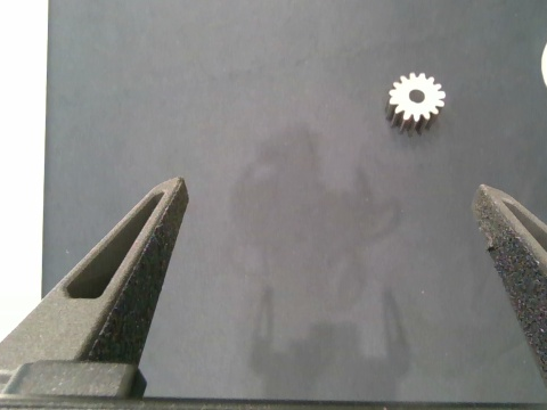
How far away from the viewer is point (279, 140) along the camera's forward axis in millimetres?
378

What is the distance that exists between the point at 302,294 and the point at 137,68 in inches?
12.09

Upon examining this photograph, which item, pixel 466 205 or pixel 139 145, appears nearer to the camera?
pixel 466 205

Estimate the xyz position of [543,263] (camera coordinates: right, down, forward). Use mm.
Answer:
(64, 14, 83)

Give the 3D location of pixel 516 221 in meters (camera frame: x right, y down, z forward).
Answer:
(0.068, 0.005, 0.098)

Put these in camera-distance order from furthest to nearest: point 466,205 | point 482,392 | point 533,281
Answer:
point 466,205, point 482,392, point 533,281

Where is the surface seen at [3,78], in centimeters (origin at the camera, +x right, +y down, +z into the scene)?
(-30.8, -14.6, 44.3)

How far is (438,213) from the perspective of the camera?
1.106 ft

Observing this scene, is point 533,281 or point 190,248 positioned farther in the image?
point 190,248

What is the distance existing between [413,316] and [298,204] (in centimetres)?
14.5

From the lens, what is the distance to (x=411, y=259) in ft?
1.082

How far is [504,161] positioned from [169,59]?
369 millimetres

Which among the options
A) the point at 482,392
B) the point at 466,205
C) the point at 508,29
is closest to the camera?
the point at 482,392

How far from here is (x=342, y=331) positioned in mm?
322

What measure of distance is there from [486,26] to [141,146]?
391mm

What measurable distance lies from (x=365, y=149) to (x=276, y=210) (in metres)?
0.107

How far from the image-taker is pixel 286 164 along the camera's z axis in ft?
1.216

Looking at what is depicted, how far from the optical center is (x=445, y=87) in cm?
37.0

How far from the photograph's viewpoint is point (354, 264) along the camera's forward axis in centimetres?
33.6

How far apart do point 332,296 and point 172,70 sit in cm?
29.8

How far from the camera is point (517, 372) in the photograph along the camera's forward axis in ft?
0.962

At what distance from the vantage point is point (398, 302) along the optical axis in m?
0.322

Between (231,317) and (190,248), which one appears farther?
(190,248)
